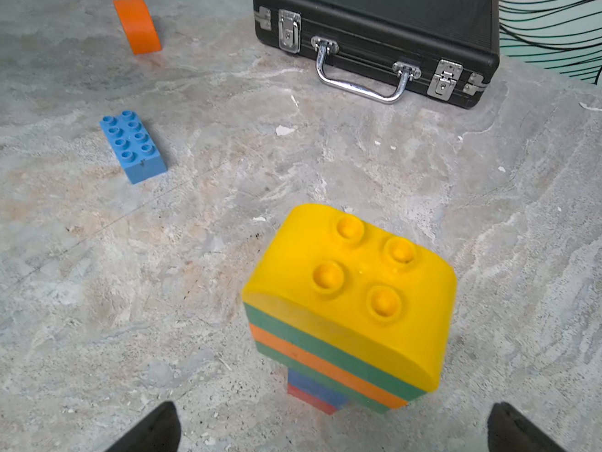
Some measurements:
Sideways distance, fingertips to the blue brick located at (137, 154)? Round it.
7 inches left to line up with the blue brick located at (137, 154).
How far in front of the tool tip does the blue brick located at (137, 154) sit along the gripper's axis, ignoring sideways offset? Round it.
I'd say 8 inches.
